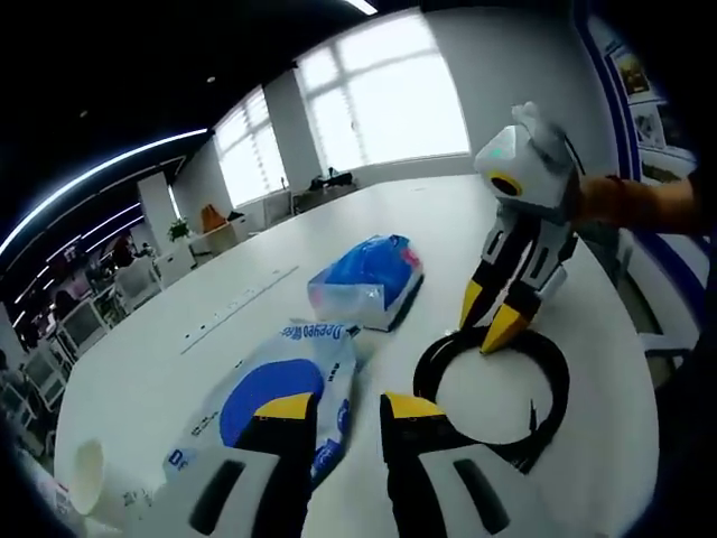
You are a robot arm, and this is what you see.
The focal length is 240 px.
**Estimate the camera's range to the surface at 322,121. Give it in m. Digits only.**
2.462

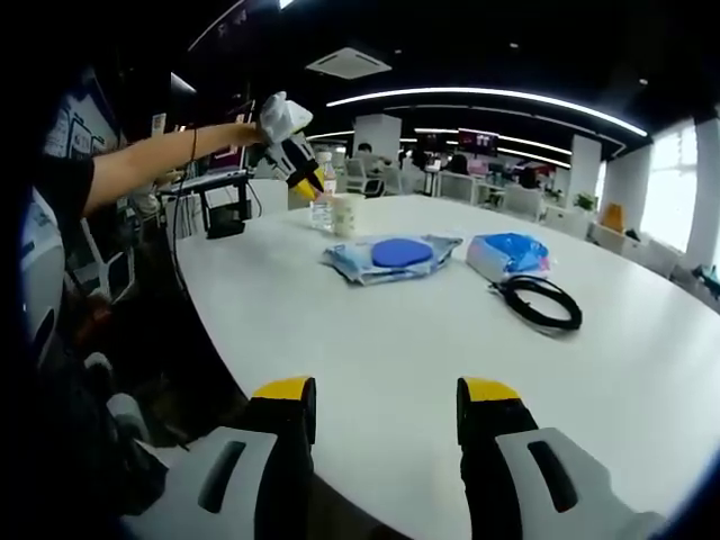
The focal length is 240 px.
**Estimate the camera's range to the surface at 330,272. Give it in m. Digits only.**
0.342

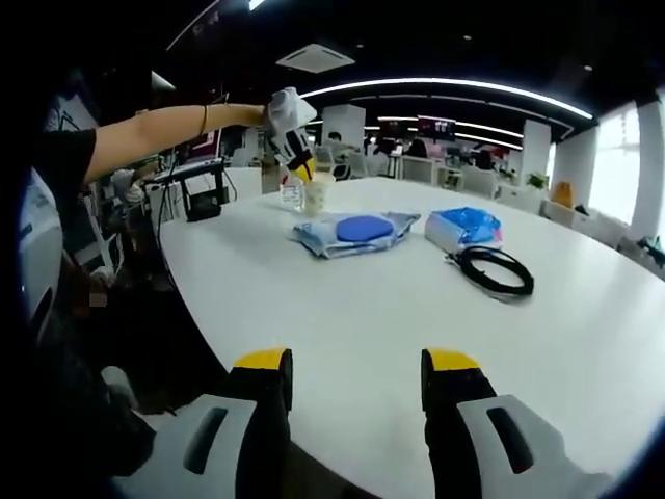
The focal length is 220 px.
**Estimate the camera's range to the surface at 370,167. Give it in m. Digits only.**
3.075

